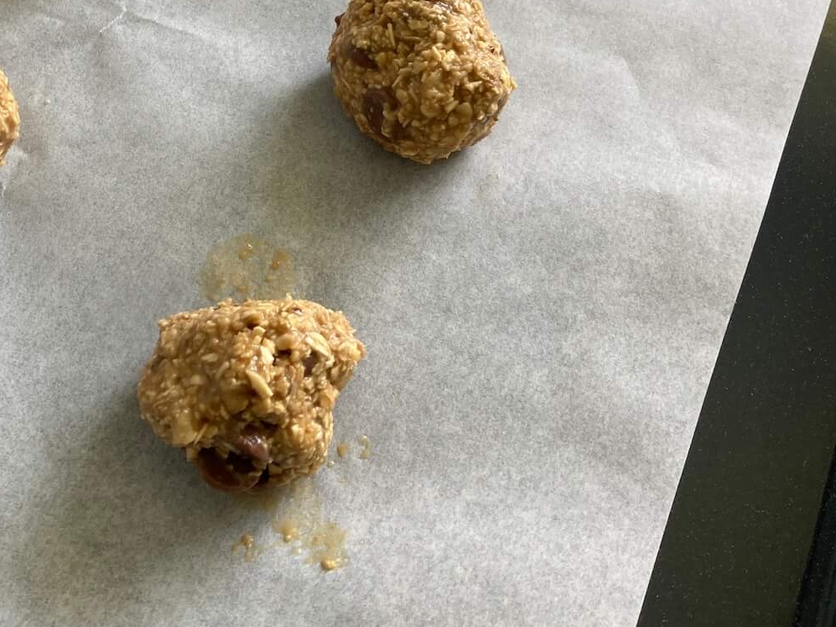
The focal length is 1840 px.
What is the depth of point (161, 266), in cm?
38.9
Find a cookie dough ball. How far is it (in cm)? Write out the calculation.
Position in the image: (249, 387)
Opposite edges: (149, 424), (361, 347)
Span in pixels = sqrt((361 - 149)^2 + (424 - 347)^2) = 226 px
Actual span: about 4.4 cm
Depth = focal length * actual span / span in pixels = 1840 * 4.4 / 226 = 35.8 cm
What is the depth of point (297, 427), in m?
0.354
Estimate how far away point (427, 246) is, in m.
0.391
